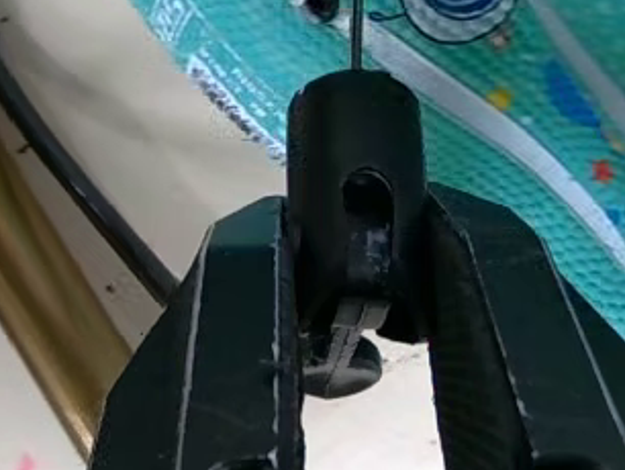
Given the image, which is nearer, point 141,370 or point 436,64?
point 141,370

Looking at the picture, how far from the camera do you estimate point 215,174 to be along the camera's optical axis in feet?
0.81

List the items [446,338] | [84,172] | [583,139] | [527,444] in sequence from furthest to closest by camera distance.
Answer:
1. [84,172]
2. [583,139]
3. [446,338]
4. [527,444]

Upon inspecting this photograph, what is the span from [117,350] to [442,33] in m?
0.16

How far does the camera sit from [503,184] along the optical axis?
0.448ft

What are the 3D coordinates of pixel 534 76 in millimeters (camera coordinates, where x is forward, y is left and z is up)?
(124, -34, 25)

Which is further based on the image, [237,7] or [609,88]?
[237,7]

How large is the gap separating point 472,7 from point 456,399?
6.6 centimetres

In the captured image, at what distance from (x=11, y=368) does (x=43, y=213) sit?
2.46 inches

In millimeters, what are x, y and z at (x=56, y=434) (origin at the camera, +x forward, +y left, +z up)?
(275, 88, -67)

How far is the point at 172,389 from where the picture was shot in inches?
2.65

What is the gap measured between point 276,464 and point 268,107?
9.8cm

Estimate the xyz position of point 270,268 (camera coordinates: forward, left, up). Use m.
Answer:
(0.081, 0.004, -0.003)

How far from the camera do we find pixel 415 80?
131mm

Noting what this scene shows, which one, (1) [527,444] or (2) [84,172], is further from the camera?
(2) [84,172]

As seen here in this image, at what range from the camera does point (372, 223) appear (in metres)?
0.09

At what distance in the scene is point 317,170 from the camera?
0.10 meters

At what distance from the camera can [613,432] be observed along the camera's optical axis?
0.213 feet

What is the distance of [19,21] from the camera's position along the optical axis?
0.24m

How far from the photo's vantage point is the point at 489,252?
82 millimetres

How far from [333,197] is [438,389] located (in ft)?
0.08

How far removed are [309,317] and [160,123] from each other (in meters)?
0.16

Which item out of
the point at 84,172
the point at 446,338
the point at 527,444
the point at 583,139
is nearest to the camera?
the point at 527,444
